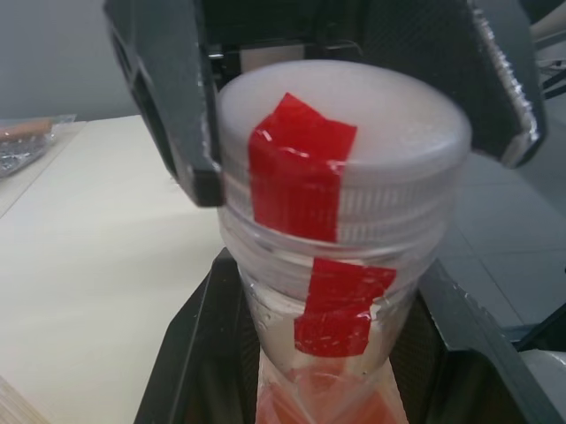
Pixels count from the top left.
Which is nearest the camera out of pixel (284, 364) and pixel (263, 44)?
pixel (284, 364)
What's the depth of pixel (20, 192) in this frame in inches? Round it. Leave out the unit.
17
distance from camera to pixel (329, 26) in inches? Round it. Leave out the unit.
4
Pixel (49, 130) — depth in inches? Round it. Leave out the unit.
21
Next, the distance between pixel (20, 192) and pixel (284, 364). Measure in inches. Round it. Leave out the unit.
20
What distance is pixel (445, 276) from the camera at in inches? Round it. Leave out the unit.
3
